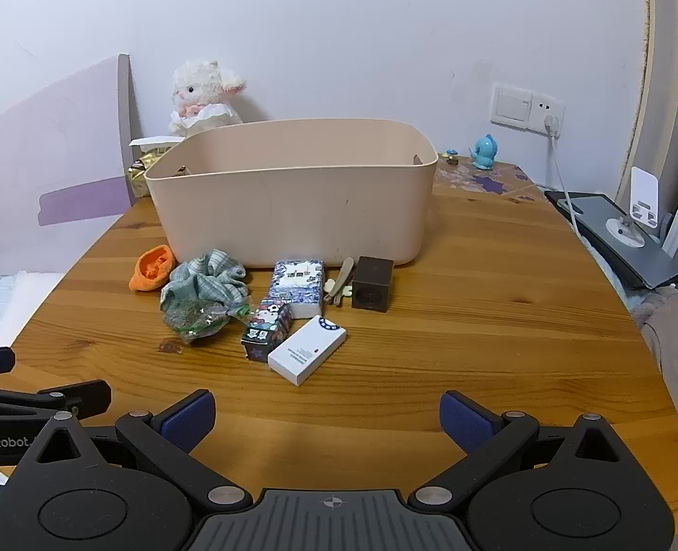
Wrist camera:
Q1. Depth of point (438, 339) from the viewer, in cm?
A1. ~29.2 cm

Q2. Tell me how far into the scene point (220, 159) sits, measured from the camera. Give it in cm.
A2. ~47.1 cm

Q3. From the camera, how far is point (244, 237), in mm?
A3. ~334 mm

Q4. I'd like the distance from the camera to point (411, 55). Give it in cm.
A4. ~59.3 cm

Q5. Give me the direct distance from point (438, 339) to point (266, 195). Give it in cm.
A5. ~19.5 cm

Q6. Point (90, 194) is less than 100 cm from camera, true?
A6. Yes

